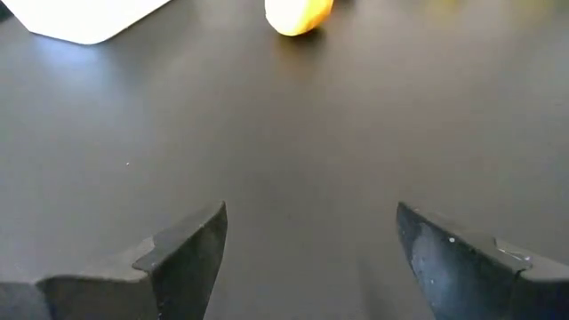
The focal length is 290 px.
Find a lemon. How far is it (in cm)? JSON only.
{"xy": [295, 16], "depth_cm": 26.7}
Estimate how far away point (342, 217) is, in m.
0.16
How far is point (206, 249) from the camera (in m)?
0.09
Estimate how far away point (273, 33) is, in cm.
29.8
